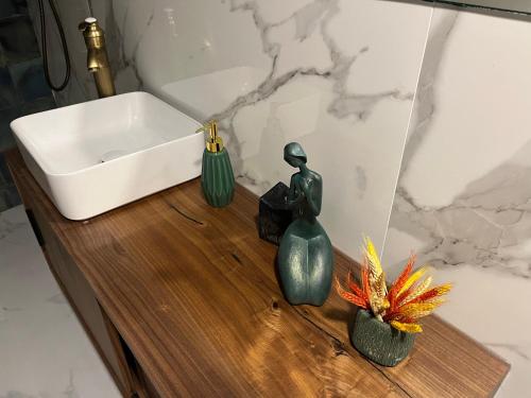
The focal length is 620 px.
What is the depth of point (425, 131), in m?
1.037
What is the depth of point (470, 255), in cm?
105.1
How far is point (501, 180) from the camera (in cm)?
97.9
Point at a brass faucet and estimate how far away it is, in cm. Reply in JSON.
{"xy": [98, 56], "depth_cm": 160.7}
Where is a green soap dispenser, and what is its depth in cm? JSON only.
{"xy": [216, 169], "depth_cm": 132.7}
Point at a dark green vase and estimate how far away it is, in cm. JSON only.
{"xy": [380, 340], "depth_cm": 102.9}
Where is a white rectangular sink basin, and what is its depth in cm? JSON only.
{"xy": [108, 152], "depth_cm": 151.7}
